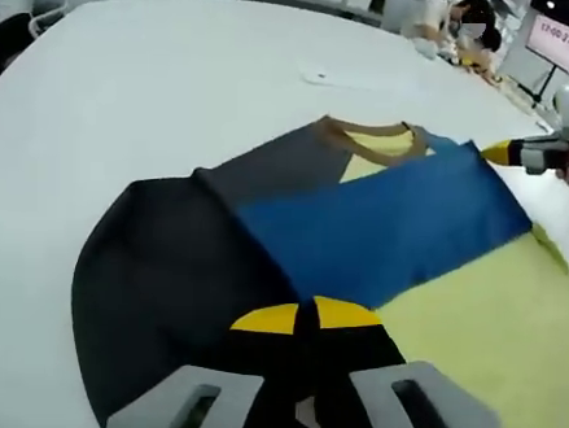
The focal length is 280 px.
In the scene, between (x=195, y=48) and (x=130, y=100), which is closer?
(x=130, y=100)

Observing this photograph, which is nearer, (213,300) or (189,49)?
(213,300)

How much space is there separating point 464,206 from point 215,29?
46.7 centimetres

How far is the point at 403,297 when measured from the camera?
5.95 inches

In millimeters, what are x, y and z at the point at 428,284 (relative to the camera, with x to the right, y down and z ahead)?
(94, 50, 161)

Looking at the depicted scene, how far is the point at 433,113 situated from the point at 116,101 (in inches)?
17.18

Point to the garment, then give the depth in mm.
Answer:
(398,244), 170 mm

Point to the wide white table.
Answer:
(140,103)

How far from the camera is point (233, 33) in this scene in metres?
0.395

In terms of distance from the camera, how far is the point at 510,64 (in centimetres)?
293.0

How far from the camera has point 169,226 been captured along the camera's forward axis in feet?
0.463

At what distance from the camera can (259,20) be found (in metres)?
0.501

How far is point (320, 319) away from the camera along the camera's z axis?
95 mm

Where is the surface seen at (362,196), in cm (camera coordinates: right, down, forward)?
(5.6, -1.2, 19.3)

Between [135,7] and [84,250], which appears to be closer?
[84,250]

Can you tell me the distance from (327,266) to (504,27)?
4.959 m

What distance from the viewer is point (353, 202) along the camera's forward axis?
187mm

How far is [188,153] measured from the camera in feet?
0.623

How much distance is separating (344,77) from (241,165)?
0.880 feet
